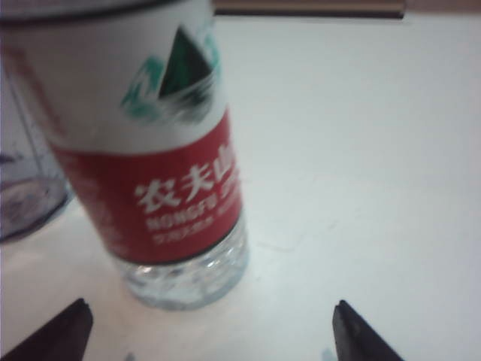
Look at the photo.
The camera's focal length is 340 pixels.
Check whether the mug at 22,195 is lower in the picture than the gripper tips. no
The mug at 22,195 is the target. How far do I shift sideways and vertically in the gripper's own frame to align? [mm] left by 116 millimeters; down by 26 millimeters
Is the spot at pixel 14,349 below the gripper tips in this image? yes
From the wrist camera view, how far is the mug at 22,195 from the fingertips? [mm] ~151 millimeters
